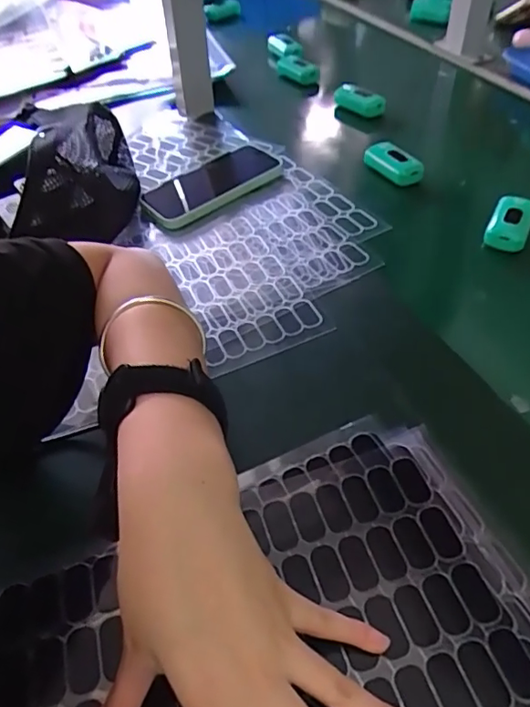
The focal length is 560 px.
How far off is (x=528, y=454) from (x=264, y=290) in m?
0.242

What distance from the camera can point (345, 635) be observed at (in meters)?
0.270

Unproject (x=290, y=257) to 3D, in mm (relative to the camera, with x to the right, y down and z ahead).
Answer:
(23, -87, 504)

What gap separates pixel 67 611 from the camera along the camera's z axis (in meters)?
0.297

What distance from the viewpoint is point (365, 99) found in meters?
0.713

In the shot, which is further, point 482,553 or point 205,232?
point 205,232

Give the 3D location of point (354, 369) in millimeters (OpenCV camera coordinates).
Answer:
(67, 12, 415)

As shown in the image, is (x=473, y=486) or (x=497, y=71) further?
(x=497, y=71)

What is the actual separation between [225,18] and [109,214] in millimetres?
705

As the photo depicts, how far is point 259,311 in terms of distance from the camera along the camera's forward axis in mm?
463

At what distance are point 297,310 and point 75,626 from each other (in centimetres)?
27.4

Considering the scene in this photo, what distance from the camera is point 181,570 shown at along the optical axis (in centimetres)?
21.6

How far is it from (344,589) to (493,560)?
0.084 metres

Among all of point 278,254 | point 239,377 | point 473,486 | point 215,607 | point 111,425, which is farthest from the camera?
point 278,254

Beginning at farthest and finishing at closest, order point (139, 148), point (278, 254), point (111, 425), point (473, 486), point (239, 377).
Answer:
point (139, 148)
point (278, 254)
point (239, 377)
point (473, 486)
point (111, 425)

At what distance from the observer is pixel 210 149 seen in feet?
2.112

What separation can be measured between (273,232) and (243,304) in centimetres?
9.8

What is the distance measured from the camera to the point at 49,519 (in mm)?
342

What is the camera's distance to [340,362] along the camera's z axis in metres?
0.422

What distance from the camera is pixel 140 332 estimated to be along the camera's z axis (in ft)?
1.070

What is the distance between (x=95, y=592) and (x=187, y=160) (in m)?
0.479

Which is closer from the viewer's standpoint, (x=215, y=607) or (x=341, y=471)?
(x=215, y=607)

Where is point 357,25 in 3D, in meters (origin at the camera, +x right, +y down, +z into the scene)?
(0.176, -0.626, 1.063)
